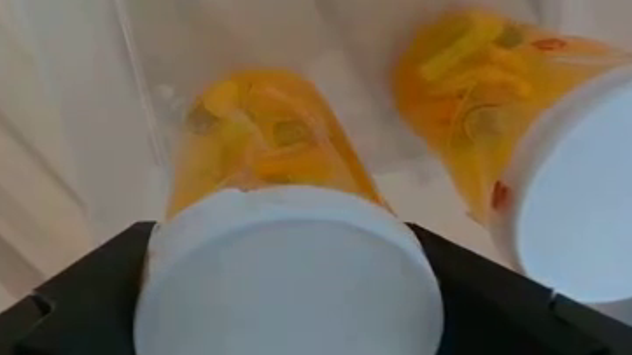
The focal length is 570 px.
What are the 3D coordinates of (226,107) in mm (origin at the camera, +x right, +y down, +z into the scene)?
(-21, -16, 127)

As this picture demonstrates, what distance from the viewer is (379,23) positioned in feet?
0.51

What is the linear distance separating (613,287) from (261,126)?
75 mm

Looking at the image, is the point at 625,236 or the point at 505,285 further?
the point at 625,236

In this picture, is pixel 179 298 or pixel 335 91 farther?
pixel 335 91

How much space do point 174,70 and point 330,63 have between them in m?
0.04

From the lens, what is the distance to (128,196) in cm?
16.5

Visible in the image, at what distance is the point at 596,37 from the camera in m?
0.17

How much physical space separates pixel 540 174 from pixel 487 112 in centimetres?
1.9

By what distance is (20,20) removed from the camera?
134mm

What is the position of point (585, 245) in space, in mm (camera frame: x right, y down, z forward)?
(49, 12, 115)

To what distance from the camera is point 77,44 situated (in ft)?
0.46

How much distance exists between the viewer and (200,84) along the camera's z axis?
0.15 m

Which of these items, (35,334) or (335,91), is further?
(335,91)

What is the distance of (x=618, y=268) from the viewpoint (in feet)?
0.39

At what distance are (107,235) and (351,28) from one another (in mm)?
95

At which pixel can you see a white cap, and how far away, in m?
(287, 310), 0.077 m

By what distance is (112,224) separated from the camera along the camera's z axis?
16.8 centimetres
